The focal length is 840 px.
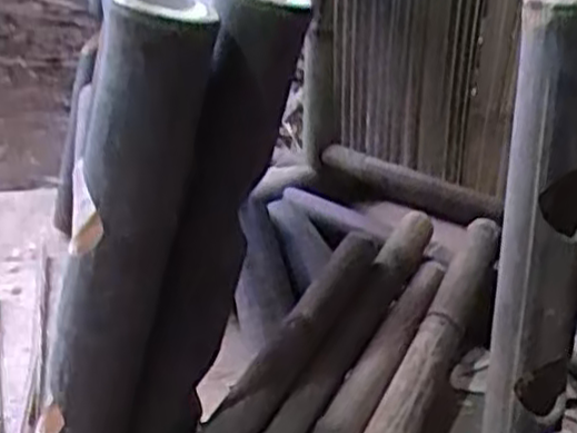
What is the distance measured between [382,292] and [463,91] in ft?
1.166

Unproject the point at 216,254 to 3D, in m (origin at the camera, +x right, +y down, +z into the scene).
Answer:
(-0.058, 0.030, 0.675)

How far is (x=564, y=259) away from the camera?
0.703m

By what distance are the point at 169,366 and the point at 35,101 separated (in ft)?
5.467

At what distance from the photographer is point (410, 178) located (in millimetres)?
1291

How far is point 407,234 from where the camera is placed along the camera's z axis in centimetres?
105.7

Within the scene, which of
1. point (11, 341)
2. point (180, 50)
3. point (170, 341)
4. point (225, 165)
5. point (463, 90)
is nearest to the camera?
point (180, 50)

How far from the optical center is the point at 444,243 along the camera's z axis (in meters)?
1.190

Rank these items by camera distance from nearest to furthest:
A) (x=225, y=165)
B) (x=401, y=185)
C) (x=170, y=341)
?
(x=225, y=165)
(x=170, y=341)
(x=401, y=185)

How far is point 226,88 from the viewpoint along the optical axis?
0.577 m

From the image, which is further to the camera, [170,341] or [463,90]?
[463,90]

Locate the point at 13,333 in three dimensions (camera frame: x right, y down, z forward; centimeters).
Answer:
(-33.8, 14.4, 104.9)

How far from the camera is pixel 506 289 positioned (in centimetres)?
74.7

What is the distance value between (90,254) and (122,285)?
1.34 inches

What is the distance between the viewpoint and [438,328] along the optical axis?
92.6 centimetres

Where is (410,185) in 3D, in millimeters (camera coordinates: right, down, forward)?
(191, -49, 1294)

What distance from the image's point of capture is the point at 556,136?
670mm

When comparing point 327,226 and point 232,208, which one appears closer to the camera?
point 232,208

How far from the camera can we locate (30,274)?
3.790ft

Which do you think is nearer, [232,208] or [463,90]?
[232,208]

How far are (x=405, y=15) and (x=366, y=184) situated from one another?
0.889 feet

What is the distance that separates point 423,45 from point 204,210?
0.674 metres

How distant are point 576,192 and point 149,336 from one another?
381 mm
